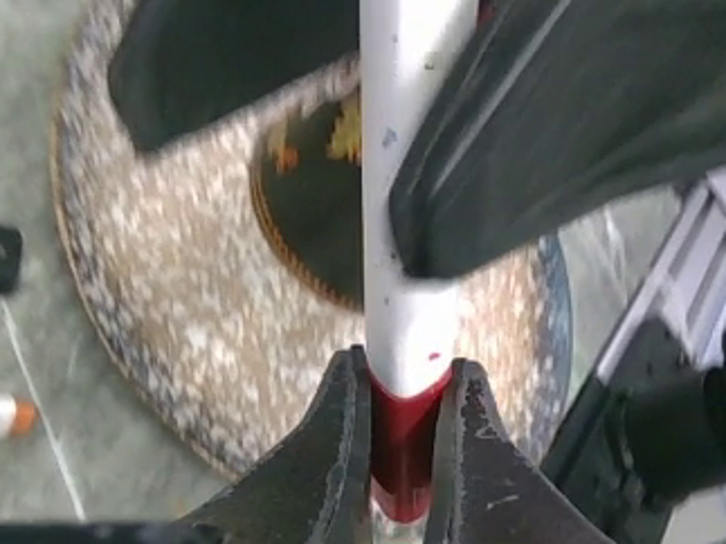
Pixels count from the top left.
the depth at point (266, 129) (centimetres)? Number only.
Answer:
38.5
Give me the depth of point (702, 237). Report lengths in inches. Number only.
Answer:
25.0
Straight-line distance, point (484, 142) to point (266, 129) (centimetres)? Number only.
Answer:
30.9
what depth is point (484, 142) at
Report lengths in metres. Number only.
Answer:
0.085
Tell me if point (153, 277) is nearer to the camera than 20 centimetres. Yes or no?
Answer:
no
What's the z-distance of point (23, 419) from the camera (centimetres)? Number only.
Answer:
27.6
